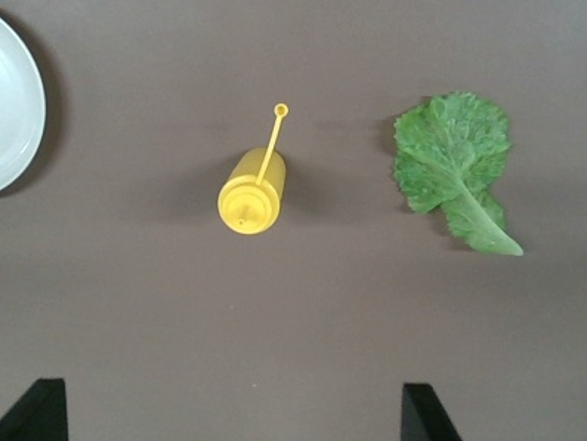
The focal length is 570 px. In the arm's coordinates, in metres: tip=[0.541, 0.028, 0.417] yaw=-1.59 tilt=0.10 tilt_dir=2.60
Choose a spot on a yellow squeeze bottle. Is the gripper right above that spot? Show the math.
Yellow squeeze bottle: pixel (249, 200)
Going straight down, the gripper lands at: (279, 186)
Offset right in the image ≈ -0.021 m
Offset up in the image ≈ -0.004 m
Image right, in the arm's axes = (cos(yaw), sin(yaw)) = (cos(-1.59), sin(-1.59)) = (-0.019, -1.000)
Image up, in the arm's axes = (-sin(yaw), cos(yaw)) = (1.000, -0.019)
Move = offset right * image right + offset up * image up = -0.021 * (-0.019, -1.000) + (-0.004) * (1.000, -0.019) = (-0.004, 0.021) m
Target = tip + move = (0.541, 0.028) + (-0.004, 0.021) = (0.537, 0.049) m
Length of the move = sqrt((-0.004)^2 + 0.021^2) = 0.021 m
Lined up (within 0.02 m)? 0.021 >= 0.02, so no
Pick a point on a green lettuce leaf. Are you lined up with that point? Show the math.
Green lettuce leaf: pixel (453, 144)
Going straight down, the gripper lands at: (279, 186)
Offset right in the image ≈ 0.162 m
Offset up in the image ≈ 0.021 m
Image right, in the arm's axes = (cos(yaw), sin(yaw)) = (cos(-1.59), sin(-1.59)) = (-0.019, -1.000)
Image up, in the arm's axes = (-sin(yaw), cos(yaw)) = (1.000, -0.019)
Move = offset right * image right + offset up * image up = 0.162 * (-0.019, -1.000) + 0.021 * (1.000, -0.019) = (0.018, -0.162) m
Target = tip + move = (0.541, 0.028) + (0.018, -0.162) = (0.559, -0.134) m
Length of the move = sqrt(0.018^2 + (-0.162)^2) = 0.163 m
Lined up (within 0.02 m)? 0.163 >= 0.02, so no
